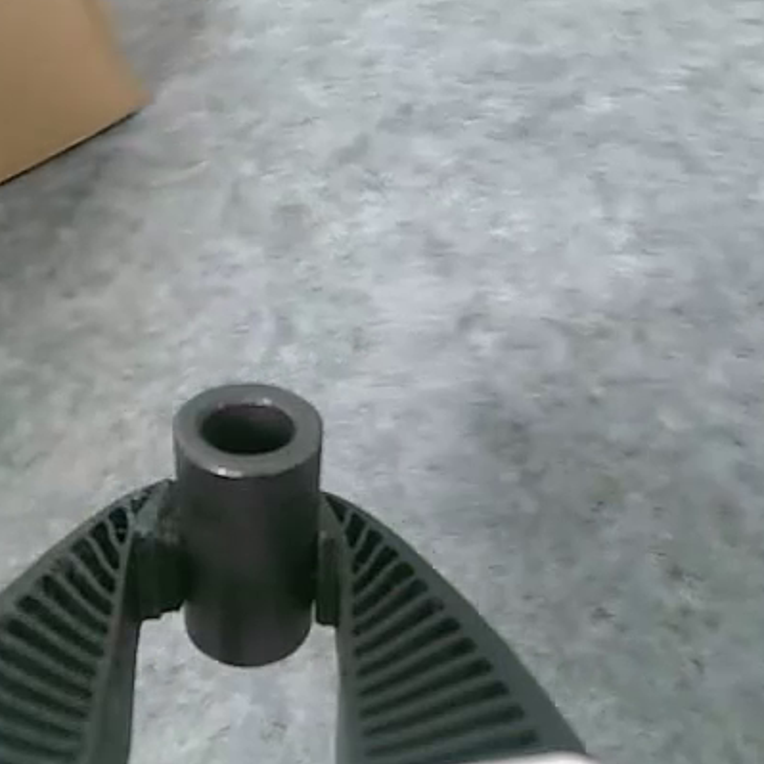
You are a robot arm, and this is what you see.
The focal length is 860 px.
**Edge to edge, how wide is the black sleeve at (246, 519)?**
2.0 centimetres

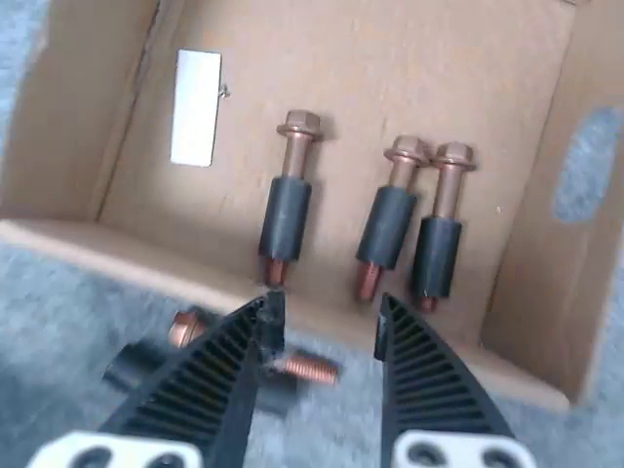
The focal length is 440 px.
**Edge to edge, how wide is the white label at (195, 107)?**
1.8 centimetres

